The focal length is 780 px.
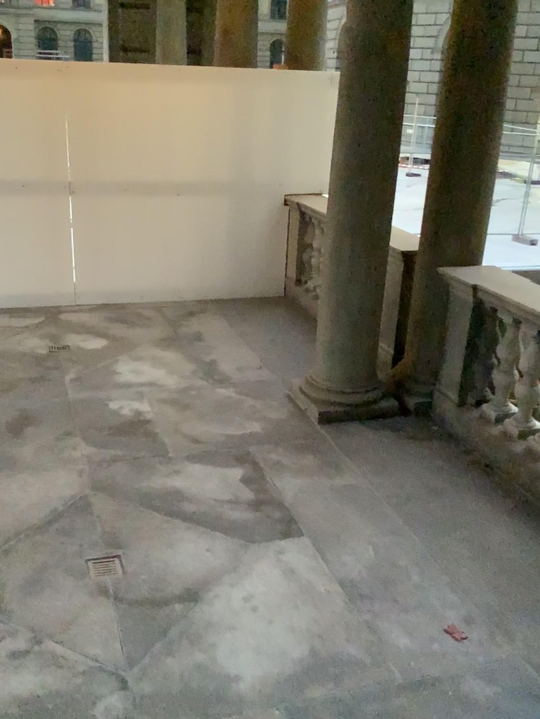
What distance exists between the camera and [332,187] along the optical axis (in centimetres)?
468

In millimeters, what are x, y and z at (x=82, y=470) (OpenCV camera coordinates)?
(-1033, 611, 4265)

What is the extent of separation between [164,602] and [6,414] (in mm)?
2091

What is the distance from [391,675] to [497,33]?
356cm

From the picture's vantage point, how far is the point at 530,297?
4.32 meters

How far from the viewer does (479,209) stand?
490 centimetres

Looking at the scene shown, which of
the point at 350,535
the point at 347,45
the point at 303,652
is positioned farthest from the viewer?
the point at 347,45

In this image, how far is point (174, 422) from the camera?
485cm

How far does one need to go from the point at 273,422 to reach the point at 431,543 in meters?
1.47

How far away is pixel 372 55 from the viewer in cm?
438

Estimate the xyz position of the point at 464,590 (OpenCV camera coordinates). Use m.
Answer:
(0.85, 1.01, 3.42)

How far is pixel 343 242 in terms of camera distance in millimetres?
4751

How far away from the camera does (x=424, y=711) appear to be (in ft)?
9.05

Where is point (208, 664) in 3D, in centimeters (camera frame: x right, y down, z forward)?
(-23, 115, 292)

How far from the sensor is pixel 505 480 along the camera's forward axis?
4.37m

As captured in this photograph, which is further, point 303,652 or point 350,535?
point 350,535

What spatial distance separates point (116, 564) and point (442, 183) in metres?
3.10

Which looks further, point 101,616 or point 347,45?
point 347,45

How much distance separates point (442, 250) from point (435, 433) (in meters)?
1.17

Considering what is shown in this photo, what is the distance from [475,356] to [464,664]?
228 cm

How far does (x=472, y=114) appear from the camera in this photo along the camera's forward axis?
187 inches

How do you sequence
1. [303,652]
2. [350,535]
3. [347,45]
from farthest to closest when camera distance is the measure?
1. [347,45]
2. [350,535]
3. [303,652]
